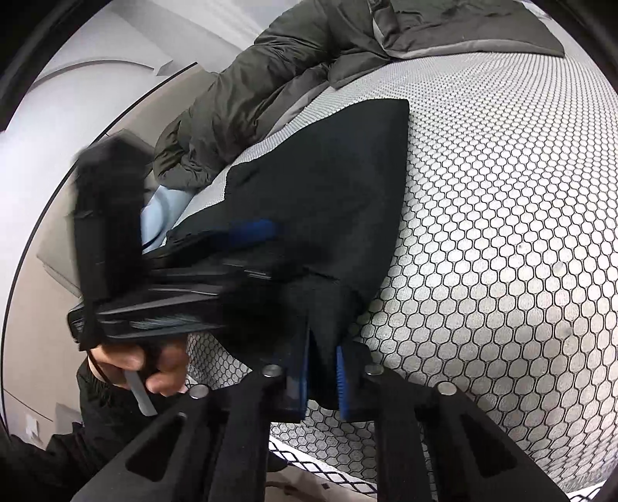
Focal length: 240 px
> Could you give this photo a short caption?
Gripper lifting dark cloth off a bed
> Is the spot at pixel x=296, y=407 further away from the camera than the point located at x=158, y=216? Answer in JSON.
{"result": false}
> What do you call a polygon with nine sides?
A nonagon
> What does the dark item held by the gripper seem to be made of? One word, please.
Fabric
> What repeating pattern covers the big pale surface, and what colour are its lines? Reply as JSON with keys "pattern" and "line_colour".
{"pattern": "hexagons", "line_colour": "black"}
